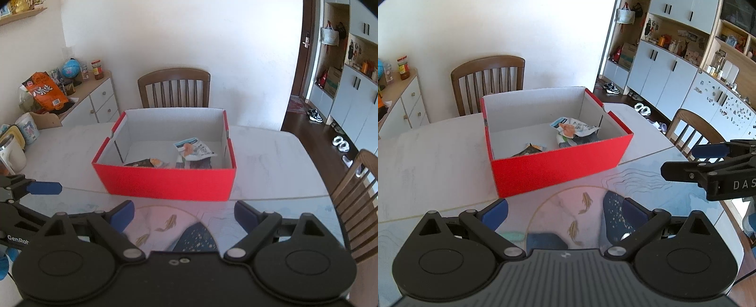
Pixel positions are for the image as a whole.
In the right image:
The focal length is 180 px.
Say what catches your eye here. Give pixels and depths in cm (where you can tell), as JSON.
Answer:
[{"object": "glossy mat", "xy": [585, 208], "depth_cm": 33.0}, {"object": "white snack packet", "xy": [573, 129], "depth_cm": 40.4}, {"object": "darker wrapper", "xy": [531, 150]}, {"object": "red box", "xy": [560, 165], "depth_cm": 30.7}]

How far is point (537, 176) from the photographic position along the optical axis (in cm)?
30.4

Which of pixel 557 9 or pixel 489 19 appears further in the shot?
pixel 557 9

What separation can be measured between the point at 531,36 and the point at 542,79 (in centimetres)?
32.6

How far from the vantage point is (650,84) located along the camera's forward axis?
6.808 ft

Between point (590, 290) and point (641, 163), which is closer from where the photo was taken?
point (590, 290)

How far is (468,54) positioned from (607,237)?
1100 mm

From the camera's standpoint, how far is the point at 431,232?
6.8cm

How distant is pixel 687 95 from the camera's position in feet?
5.296

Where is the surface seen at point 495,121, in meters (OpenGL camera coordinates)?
(-0.174, 0.090, -0.412)

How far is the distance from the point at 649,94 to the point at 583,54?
1.491m

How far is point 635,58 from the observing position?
2147 millimetres

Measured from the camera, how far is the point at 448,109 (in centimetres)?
96.6

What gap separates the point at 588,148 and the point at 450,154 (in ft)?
1.056

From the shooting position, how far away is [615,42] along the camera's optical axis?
2.448 meters

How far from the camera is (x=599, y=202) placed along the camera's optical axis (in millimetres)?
342

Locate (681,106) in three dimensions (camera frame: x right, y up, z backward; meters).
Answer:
(1.413, 0.615, -1.750)
